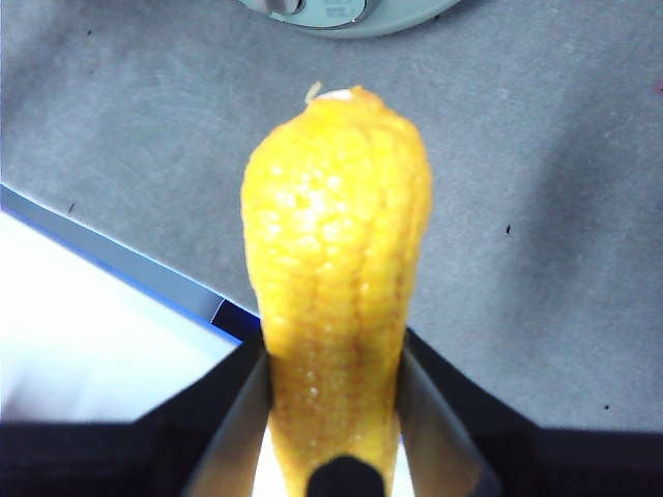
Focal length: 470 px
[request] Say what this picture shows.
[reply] A close-up view from a gripper shows a yellow ear of corn held between dark fingers above a grey surface.
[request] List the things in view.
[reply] Yellow corn, dark gripper fingers, grey surface, white area with a blue edge, part of a pale grey-green object
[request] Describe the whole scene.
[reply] A bright yellow ear of corn fills the middle of the view, with dark, blurry gripper fingers around its lower end. Behind it is a grey surface with a few dark specks, and a white area with a blue edge lies at the lower left. Part of a rounded, pale grey-green object shows at the top.
[request] How far is point (647, 408) from where the picture was taken? Roughly is fine. Tell me briefly.
[reply] The depth of point (647, 408) is 285 mm.
[request] What is the distance between the camera and the yellow corn at (337, 268)? Roughly is fine. Tell me briefly.
[reply] The yellow corn at (337, 268) sits 95 mm from the camera.
[request] In terms of distance to the camera, which is greater: point (190, 412) or point (80, 56)? Use a full sentence.
[reply] Of point (190, 412) and point (80, 56), the one sitting further away is point (80, 56).
